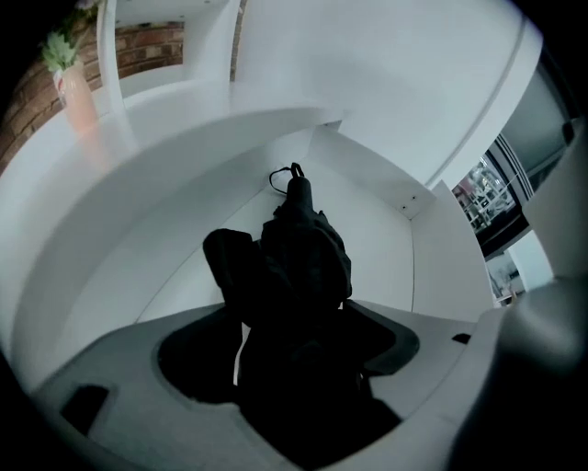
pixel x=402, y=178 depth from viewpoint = 8.8 in.
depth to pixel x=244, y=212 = 7.7 in.
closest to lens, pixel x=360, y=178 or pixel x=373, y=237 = Pixel x=373, y=237.
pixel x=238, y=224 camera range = 7.2 in.
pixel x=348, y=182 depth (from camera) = 10.7 in.
